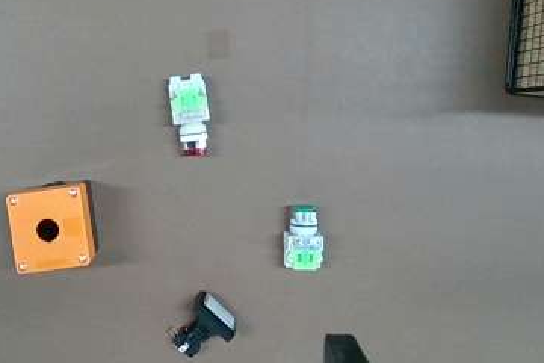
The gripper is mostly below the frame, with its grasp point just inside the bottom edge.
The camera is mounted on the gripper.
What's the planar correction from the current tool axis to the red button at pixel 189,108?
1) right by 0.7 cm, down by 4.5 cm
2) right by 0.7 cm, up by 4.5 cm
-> 2
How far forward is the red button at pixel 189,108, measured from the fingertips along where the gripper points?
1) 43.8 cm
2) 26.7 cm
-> 1
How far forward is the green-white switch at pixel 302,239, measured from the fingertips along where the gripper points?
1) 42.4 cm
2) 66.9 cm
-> 1
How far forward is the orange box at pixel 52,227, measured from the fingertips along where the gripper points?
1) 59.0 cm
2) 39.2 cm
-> 2
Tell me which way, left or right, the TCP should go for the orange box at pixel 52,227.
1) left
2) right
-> 1
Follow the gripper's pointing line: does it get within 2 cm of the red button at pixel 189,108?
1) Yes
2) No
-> 2
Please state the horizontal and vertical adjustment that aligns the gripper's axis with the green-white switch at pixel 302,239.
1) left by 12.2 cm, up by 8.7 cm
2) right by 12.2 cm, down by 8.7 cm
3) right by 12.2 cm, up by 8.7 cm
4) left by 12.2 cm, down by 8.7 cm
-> 2
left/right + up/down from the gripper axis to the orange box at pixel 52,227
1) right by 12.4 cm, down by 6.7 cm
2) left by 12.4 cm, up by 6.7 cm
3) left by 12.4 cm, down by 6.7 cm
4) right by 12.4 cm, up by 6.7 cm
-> 3
